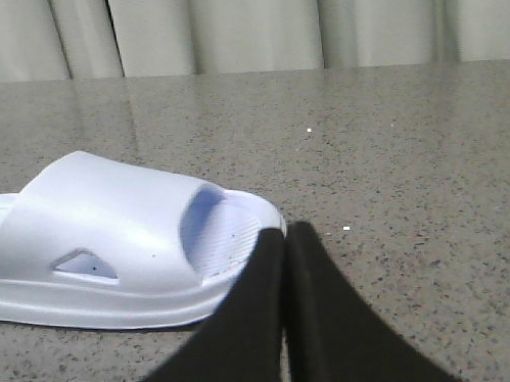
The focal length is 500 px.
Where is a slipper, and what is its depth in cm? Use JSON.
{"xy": [104, 244], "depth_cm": 22.7}
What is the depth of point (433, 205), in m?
0.311
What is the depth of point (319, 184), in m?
0.348
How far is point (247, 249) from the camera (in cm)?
24.6
